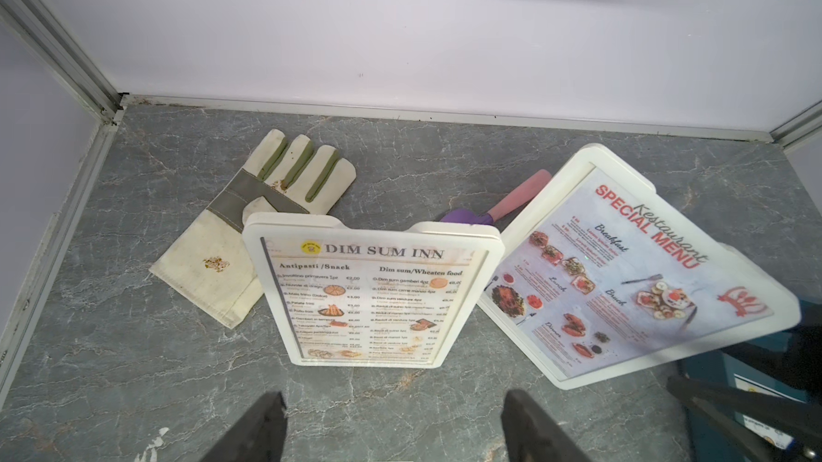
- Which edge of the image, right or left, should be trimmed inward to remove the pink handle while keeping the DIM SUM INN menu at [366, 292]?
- Right.
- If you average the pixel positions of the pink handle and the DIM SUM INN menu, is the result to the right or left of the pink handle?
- Left.
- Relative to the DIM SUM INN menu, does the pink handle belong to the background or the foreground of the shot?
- The background.
